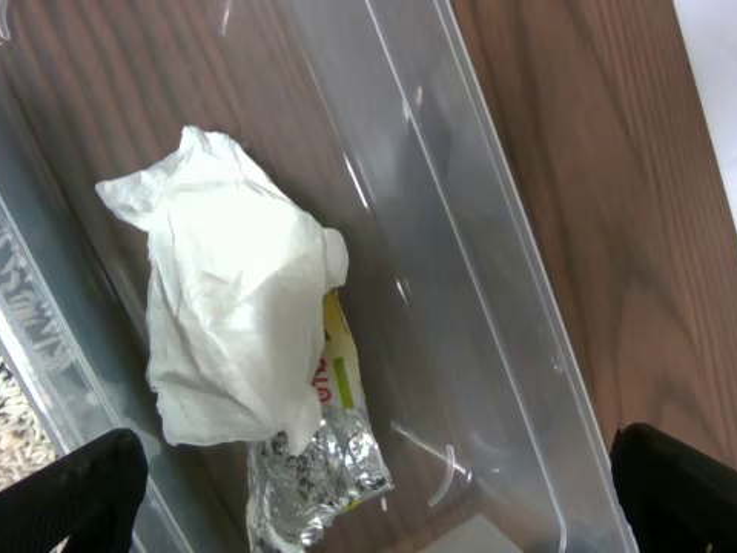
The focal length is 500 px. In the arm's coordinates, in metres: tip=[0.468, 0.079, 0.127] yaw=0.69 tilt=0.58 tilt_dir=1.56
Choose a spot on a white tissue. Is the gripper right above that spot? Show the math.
White tissue: at (247, 260)
Going straight down, the gripper lands at: (275, 359)
Error right in the image ~ -0.010 m
Error up in the image ~ 0.037 m
Image right, in the arm's axes = (cos(yaw), sin(yaw)) = (cos(0.69), sin(0.69)) = (0.771, 0.637)
Image up, in the arm's axes = (-sin(yaw), cos(yaw)) = (-0.637, 0.771)
Move = error right * image right + error up * image up = -0.010 * (0.771, 0.637) + 0.037 * (-0.637, 0.771) = (-0.031, 0.022) m
Goal = tip + move = (0.468, 0.079) + (-0.031, 0.022) = (0.437, 0.101) m
Distance to move = sqrt((-0.031)**2 + 0.022**2) = 0.038 m
Lined up (within 0.02 m)? 0.038 >= 0.02, so no
